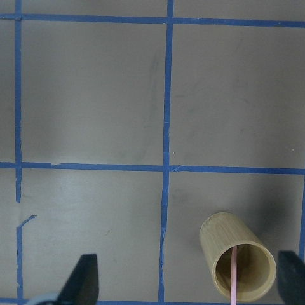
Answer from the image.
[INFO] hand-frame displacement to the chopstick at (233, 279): 0.082m right, 0.139m down, 0.223m forward.
